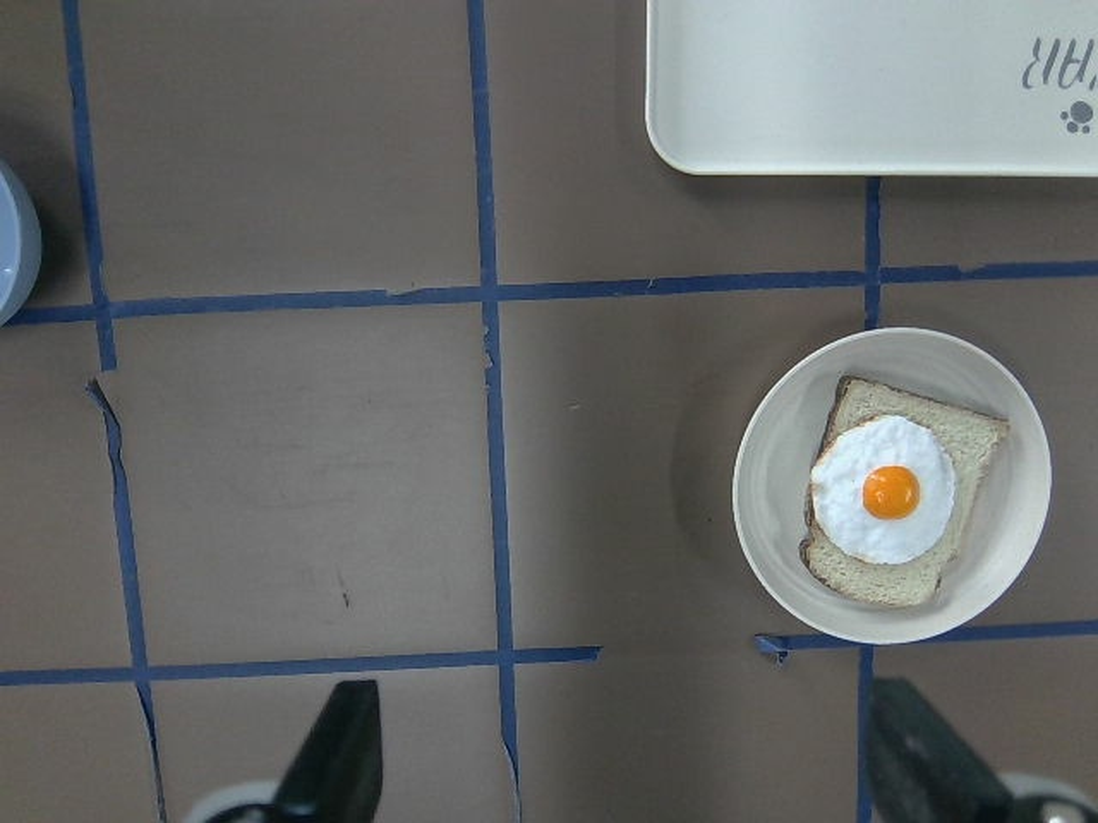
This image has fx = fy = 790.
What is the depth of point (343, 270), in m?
0.495
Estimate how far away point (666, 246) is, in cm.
49.6
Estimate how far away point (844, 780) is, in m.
0.543
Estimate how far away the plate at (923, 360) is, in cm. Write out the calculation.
Actual size ≈ 19.8 cm
Opposite edges: (777, 600), (1006, 371)
Size in pixels = √((1006 - 777)² + (600 - 371)²) = 324 px
Distance from the camera = focal length · actual size / size in pixels = 790 · 19.8 / 324 = 48.3 cm
